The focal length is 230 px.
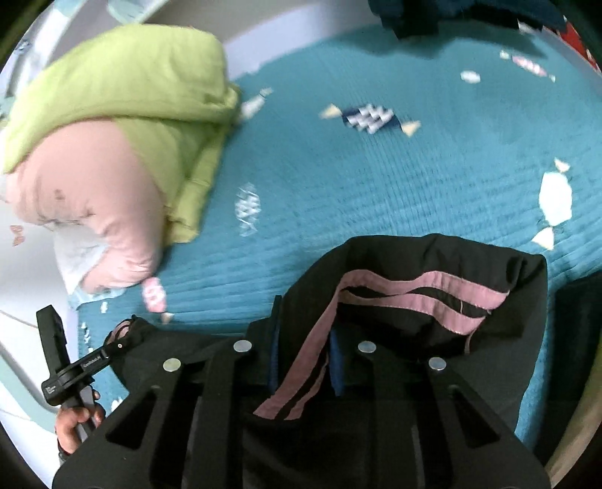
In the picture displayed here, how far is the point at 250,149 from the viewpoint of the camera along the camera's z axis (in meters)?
0.470

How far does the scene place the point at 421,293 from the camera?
0.537 ft

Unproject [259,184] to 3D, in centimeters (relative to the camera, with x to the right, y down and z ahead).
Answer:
(-7.7, -11.6, 42.5)

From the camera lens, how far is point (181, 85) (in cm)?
31.9

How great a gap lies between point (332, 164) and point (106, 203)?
40.2 cm

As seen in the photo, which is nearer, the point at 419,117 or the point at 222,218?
the point at 419,117

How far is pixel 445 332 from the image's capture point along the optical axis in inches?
6.49

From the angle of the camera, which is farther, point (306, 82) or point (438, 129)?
point (306, 82)

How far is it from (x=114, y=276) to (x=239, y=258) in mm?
357

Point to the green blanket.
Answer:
(120, 83)

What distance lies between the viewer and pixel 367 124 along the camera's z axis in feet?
1.228

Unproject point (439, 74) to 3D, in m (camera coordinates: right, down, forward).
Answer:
(0.315, -0.390, 0.349)

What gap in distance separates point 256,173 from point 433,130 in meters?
0.341

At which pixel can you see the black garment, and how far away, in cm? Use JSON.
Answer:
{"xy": [433, 301], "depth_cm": 16.3}

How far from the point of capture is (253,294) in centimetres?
35.4

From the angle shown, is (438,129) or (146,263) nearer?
(438,129)

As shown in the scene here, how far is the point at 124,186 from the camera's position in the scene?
304mm

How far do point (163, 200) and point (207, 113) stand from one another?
0.198m

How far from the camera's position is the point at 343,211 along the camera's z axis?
1.124 ft
